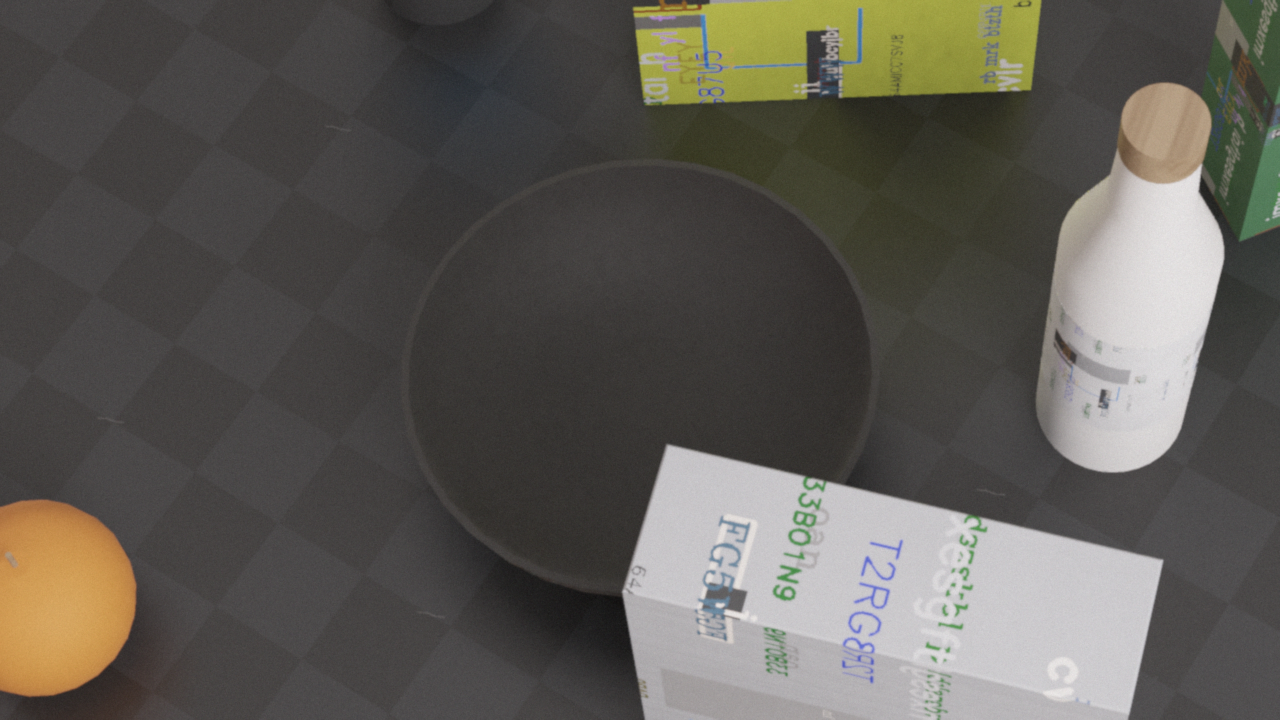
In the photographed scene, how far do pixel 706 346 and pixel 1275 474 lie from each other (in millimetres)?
236

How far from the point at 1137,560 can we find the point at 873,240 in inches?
12.46

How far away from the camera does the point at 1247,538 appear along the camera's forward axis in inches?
46.96

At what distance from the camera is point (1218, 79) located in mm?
1198

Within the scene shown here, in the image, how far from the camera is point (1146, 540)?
119.5 cm

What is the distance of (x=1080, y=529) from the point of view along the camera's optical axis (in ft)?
3.932

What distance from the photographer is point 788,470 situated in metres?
1.203

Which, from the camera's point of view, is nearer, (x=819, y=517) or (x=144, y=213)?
(x=819, y=517)

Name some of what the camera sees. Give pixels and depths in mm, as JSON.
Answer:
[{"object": "bottle", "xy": [1132, 291], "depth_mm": 1074}]

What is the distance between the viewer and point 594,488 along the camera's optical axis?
1214 mm

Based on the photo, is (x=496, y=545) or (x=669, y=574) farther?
(x=496, y=545)

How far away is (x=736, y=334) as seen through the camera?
1.238 metres

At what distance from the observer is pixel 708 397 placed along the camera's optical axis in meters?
1.229

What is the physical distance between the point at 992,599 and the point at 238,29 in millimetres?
511

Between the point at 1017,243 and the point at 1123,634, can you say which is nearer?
the point at 1123,634

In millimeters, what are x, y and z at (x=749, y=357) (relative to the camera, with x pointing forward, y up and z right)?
(1234, 1, 45)

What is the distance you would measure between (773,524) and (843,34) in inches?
12.71

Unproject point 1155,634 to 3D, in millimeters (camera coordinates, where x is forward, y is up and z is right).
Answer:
(1178, -108, 203)
